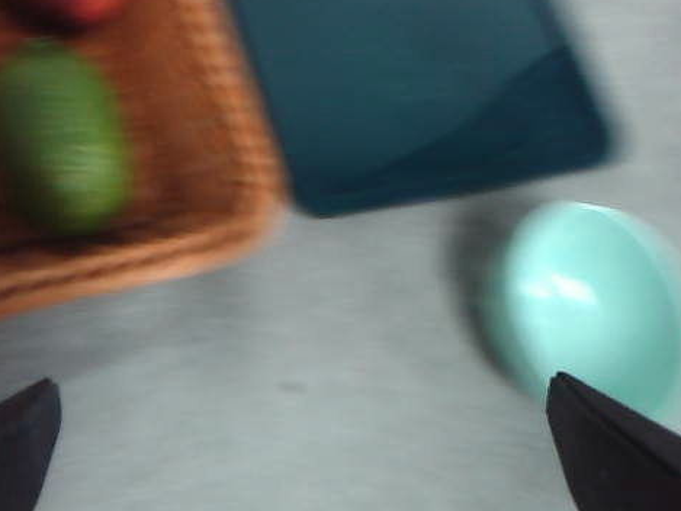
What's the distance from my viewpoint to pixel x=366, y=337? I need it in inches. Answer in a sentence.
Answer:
The distance between the lens and pixel x=366, y=337 is 13.8 in.
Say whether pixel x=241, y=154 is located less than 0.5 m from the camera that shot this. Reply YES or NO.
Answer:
YES
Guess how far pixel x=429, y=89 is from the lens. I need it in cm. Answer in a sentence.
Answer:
Pixel x=429, y=89 lies at roughly 41.5 cm from the camera.
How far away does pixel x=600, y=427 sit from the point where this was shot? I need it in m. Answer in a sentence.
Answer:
Pixel x=600, y=427 appears at a camera distance of 0.105 m.
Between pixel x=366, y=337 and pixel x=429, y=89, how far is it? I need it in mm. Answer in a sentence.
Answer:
Between pixel x=429, y=89 and pixel x=366, y=337, the distance is 167 mm.
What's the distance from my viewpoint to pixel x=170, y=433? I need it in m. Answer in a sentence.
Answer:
Pixel x=170, y=433 appears at a camera distance of 0.295 m.
